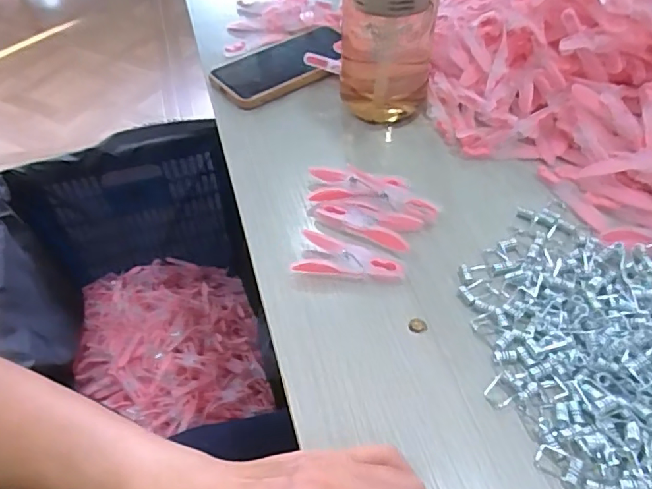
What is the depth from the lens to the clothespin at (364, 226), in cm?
40.0
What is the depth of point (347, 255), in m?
0.37
